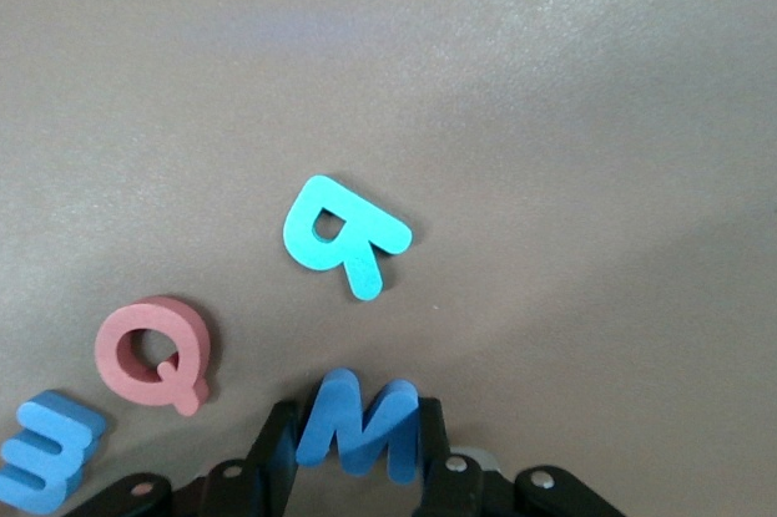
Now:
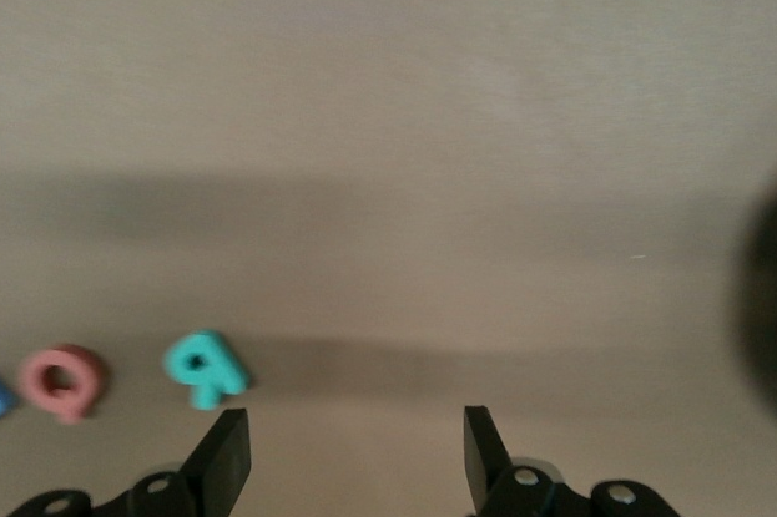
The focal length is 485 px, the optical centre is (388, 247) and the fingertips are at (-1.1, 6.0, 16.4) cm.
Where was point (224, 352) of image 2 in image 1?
[361, 194]
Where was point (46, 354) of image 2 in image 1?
[126, 315]
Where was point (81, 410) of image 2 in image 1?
[197, 387]
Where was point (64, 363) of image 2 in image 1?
[153, 322]
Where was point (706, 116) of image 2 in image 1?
out of view
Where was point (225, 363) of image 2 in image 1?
[371, 205]
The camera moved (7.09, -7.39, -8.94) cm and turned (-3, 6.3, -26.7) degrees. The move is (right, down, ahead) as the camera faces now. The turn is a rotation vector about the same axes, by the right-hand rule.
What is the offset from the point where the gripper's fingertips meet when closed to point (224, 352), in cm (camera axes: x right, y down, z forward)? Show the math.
Same point in image 1: (361, 194)
Lens distortion: small
Without the rotation = (361, 194) rotated by (3, -6.3, 26.7) degrees = (342, 149)
Parallax in y = 149 - 352 = -203 px
Pixels from centre = 149 - 247 = -98 px
Depth = (focal length × move down - pixels from centre × move ahead) / parallax = (485 × (-7.39) - (-98) × (-8.94)) / (-203) = (-3584.15 - 876.12) / (-203) = -4460.27 / (-203) = 22.0 cm
Right of the camera = (x - centre x) × depth / focal length = (224 - 388) × 22.0 / 485 = -7.4 cm
Down from the camera = (y - centre y) × depth / focal length = (352 - 247) × 22.0 / 485 = 4.8 cm
Offset = (right, down, depth) - fingertips = (-7.4, 4.8, 22.0) - (-1.1, 6.0, 16.4) = (-6.3, -1.2, 5.6) cm
Between the fingers? no
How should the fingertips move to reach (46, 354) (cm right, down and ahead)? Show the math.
Same point in image 1: (126, 315)
Lens distortion: small
Without the rotation = (126, 315) rotated by (3, -6.3, 26.7) degrees = (57, 148)
Parallax in y = 148 - 354 = -206 px
Pixels from centre = 148 - 247 = -99 px
Depth = (focal length × move down - pixels from centre × move ahead) / parallax = (485 × (-7.39) - (-99) × (-8.94)) / (-206) = (-3584.15 - 885.06) / (-206) = -4469.21 / (-206) = 21.7 cm
Right of the camera ≈ -15.5 cm
Down from the camera ≈ 4.9 cm
Offset = (right, down, depth) - fingertips = (-15.5, 4.9, 21.7) - (-1.1, 6.0, 16.4) = (-14.4, -1.1, 5.3) cm
Between the fingers? no
